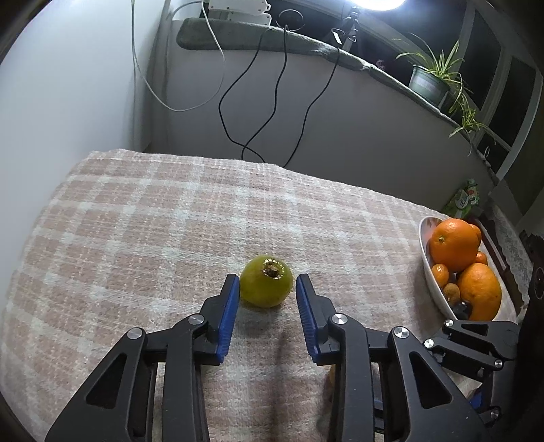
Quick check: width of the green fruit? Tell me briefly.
0.031 meters or so.

